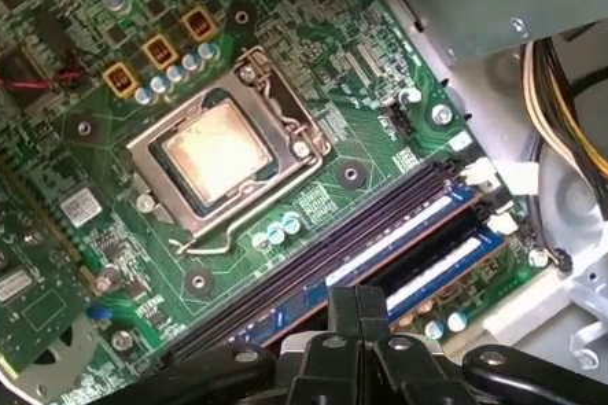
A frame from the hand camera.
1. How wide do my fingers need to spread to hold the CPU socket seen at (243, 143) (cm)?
5.1 cm
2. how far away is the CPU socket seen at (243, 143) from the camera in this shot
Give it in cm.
21.0 cm
